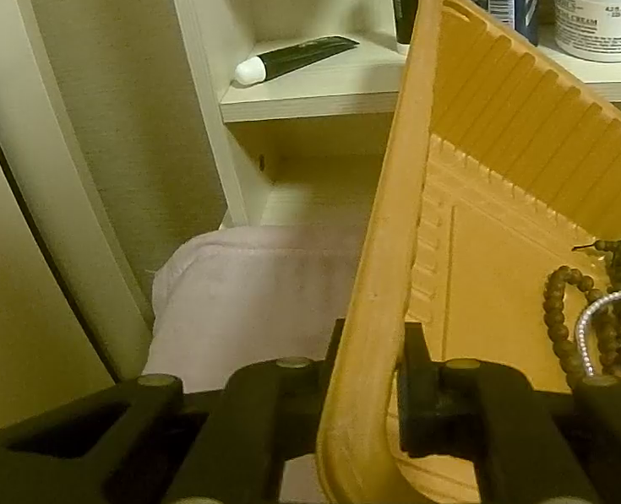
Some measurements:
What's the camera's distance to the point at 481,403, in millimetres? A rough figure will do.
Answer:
89
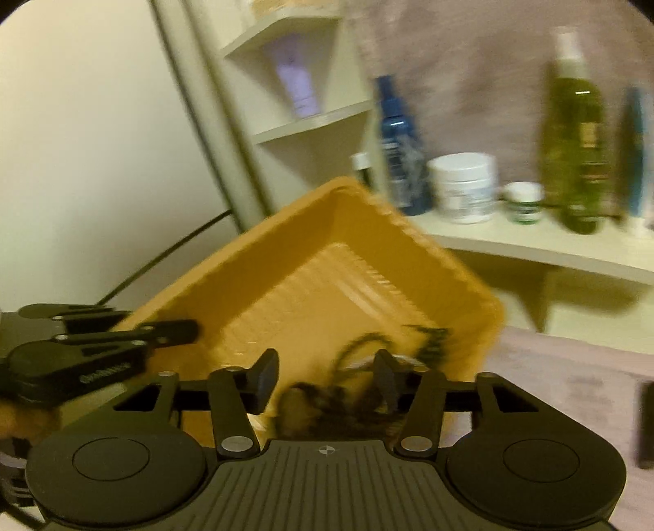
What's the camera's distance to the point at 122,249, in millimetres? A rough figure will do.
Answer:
432
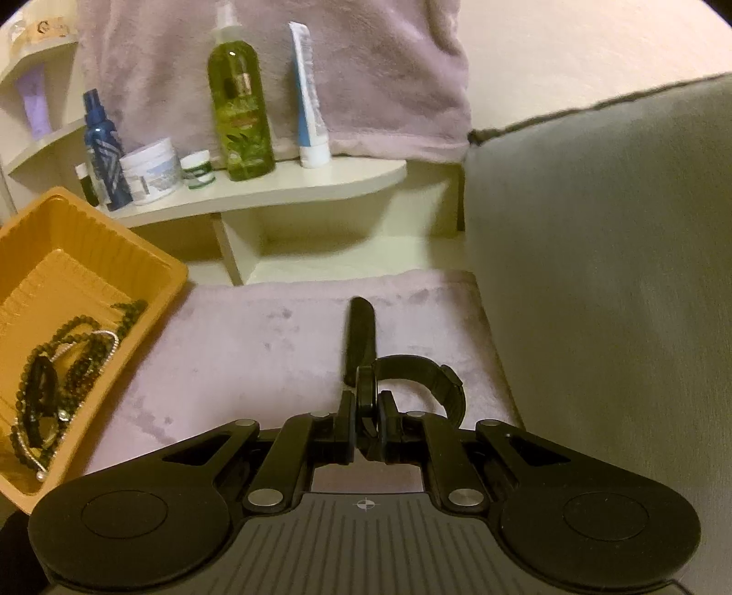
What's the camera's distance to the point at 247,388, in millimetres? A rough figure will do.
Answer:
229
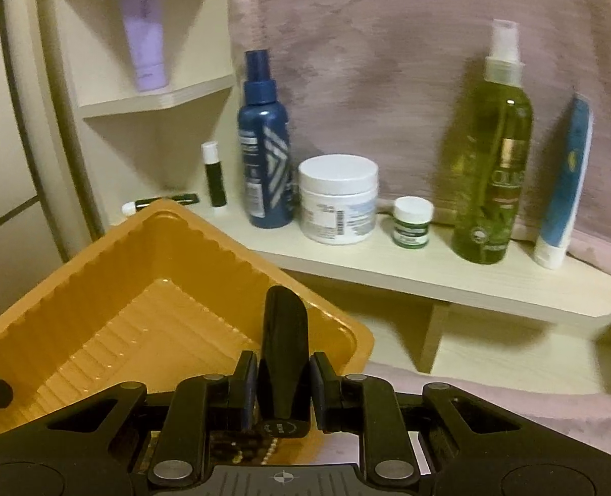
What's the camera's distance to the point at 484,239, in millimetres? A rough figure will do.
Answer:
257
